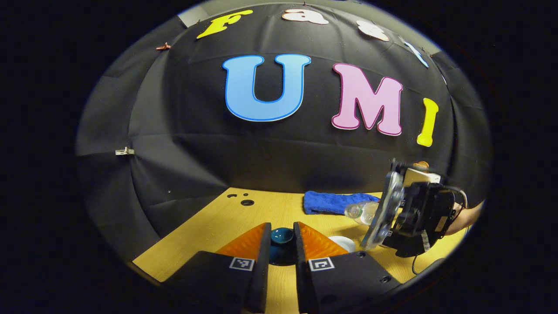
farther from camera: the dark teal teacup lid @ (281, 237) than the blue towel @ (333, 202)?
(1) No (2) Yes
1
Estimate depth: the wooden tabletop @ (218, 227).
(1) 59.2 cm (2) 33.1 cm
2
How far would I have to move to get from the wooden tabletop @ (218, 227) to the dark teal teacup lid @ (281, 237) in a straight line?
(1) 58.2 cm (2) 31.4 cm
2
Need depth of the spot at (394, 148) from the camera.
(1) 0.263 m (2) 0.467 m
2
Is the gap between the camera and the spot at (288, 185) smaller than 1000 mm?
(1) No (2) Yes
2
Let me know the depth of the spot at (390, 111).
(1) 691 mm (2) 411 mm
2
